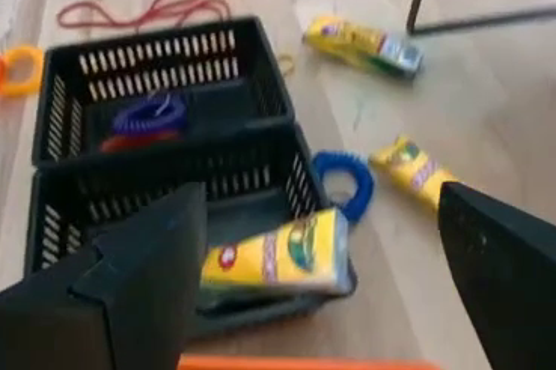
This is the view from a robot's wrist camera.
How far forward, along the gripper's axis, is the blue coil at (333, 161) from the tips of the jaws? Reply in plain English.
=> The forward offset of the blue coil at (333, 161) from the gripper's fingertips along the gripper's axis is 0.208 meters.
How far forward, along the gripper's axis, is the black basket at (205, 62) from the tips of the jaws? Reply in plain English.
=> The forward offset of the black basket at (205, 62) from the gripper's fingertips along the gripper's axis is 0.276 meters.
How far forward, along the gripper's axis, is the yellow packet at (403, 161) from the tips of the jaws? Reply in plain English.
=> The forward offset of the yellow packet at (403, 161) from the gripper's fingertips along the gripper's axis is 0.184 meters.
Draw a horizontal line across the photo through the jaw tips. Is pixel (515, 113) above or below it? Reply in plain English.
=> In the photo, pixel (515, 113) is above the jaw tips.
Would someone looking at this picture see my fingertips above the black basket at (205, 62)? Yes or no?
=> No.
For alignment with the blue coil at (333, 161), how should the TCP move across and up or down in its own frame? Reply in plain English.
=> To center the blue coil at (333, 161) on the tool axis, the gripper moves 0.030 meters to the right and 0.091 meters down.
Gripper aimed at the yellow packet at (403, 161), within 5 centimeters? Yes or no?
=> no
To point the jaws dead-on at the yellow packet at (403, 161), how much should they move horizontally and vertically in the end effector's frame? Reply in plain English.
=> The sideways and vertical offset from the gripper's axis to the yellow packet at (403, 161) is 0.071 meters to the right and 0.079 meters down.
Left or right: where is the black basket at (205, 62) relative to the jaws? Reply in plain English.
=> To reach the black basket at (205, 62), the hand has to go left.
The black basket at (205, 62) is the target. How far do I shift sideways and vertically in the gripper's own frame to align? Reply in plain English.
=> The sideways and vertical offset from the gripper's axis to the black basket at (205, 62) is 0.065 meters to the left and 0.038 meters down.
